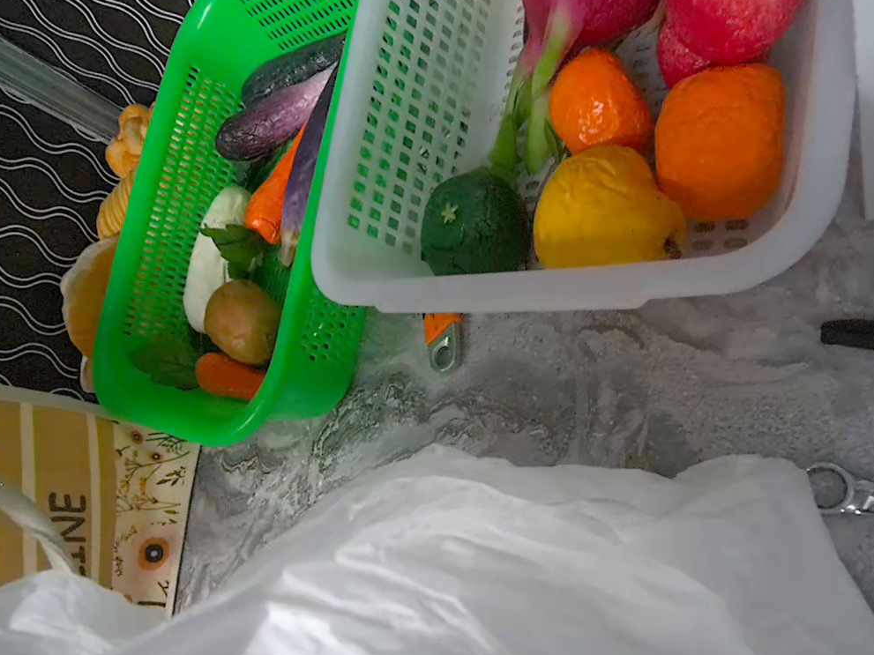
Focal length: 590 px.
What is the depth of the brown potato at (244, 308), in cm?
46.1
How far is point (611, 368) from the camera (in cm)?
33.8
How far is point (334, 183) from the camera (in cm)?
35.3
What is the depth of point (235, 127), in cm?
54.3
